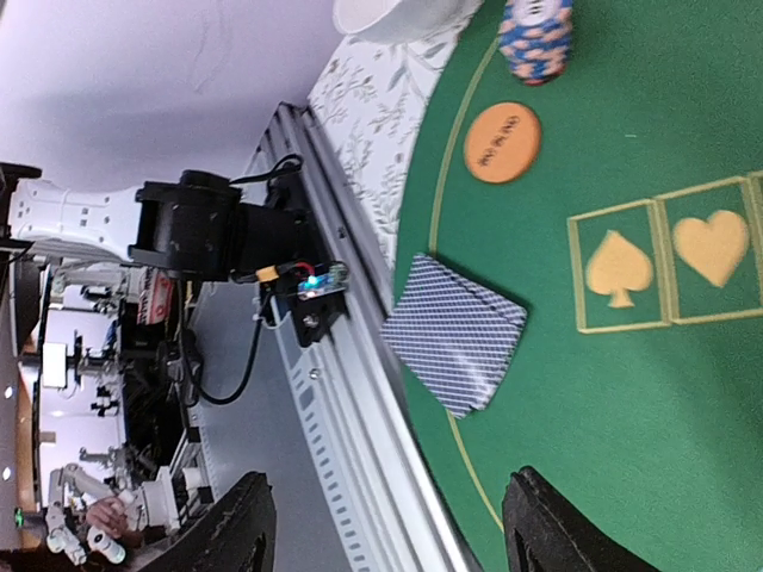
[request] To push the orange disc away from the gripper, which side of it should your hand go on, left or right, as seen from the camera?
[reply] left
[request] If the next step is grabbing the orange disc, which way, right or left in the camera image, should the gripper head?
[reply] right
